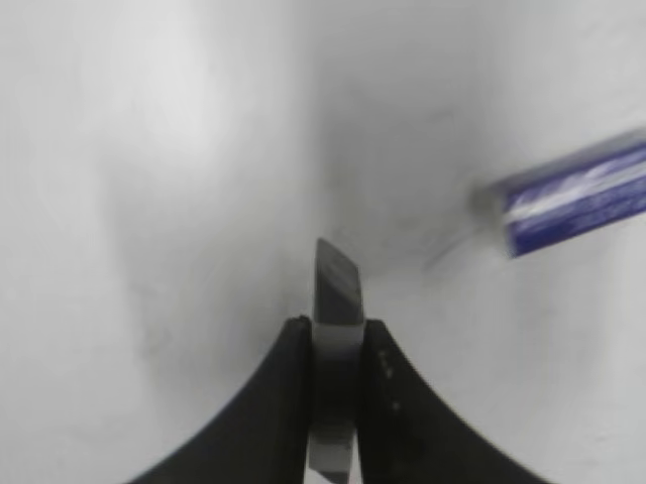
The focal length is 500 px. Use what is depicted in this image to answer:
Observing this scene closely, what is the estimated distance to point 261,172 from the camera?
137mm

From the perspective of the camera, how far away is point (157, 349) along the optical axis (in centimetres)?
15.7

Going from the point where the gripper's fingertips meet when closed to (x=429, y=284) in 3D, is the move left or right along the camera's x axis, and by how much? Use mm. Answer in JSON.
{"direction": "right", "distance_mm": 30}

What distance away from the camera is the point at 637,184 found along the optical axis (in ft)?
0.442

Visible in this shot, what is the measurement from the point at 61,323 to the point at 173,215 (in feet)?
0.165

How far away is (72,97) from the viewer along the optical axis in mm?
127

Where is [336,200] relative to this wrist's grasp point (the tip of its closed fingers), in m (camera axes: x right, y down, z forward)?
(0.001, -0.042, 0.022)

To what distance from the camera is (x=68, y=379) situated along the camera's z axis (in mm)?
159

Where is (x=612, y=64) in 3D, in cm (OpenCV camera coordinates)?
(7.6, -4.2, 13.1)

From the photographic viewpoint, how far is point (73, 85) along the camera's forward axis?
0.412ft

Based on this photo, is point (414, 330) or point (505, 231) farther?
point (414, 330)

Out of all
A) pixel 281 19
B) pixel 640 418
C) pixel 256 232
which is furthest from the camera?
pixel 640 418

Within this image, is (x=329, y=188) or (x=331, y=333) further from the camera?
(x=329, y=188)

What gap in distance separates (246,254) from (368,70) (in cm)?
6.2

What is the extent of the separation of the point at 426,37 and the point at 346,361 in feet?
0.268

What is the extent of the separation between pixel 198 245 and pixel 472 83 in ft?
0.290

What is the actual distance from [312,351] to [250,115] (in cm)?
6.4

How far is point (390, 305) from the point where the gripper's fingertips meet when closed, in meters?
0.042

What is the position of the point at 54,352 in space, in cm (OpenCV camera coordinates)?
(-8.3, 4.0, 15.5)

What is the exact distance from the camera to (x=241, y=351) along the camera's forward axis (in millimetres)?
159

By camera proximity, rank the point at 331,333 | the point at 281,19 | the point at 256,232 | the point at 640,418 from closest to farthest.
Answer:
1. the point at 331,333
2. the point at 281,19
3. the point at 256,232
4. the point at 640,418

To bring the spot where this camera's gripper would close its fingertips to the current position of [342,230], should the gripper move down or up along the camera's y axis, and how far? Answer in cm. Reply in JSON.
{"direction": "up", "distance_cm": 3.3}

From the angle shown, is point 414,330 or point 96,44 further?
point 414,330

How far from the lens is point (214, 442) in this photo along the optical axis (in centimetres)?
7.0

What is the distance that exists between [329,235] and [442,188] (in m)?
0.035

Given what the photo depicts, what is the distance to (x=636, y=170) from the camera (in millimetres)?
134

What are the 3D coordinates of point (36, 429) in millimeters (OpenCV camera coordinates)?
(-94, 68, 165)
